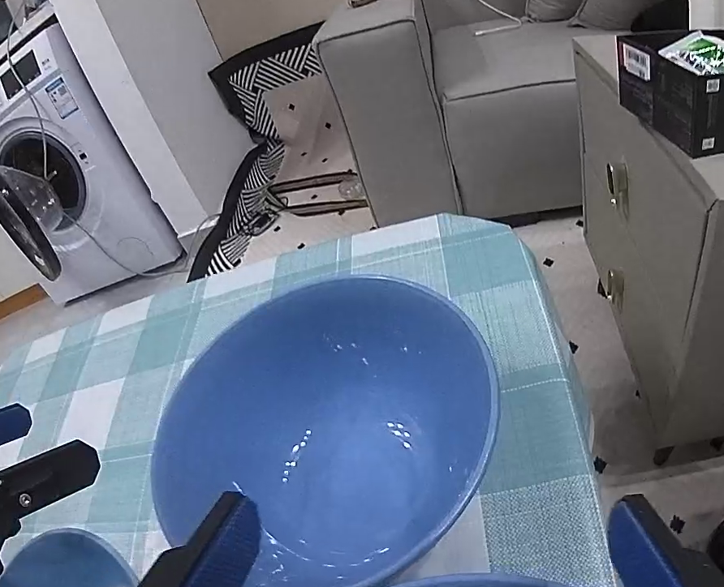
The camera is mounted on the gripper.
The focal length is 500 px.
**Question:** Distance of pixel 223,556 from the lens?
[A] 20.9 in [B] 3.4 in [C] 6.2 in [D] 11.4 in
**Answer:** B

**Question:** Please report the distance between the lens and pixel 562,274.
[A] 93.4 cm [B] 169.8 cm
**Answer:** A

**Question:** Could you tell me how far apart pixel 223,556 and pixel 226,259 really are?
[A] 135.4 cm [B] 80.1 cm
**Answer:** A

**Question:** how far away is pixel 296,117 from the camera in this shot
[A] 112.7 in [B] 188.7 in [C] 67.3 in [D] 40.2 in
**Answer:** C

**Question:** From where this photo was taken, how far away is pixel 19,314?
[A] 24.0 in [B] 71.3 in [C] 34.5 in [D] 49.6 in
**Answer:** B

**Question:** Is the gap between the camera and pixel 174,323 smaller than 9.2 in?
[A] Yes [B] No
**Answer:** B

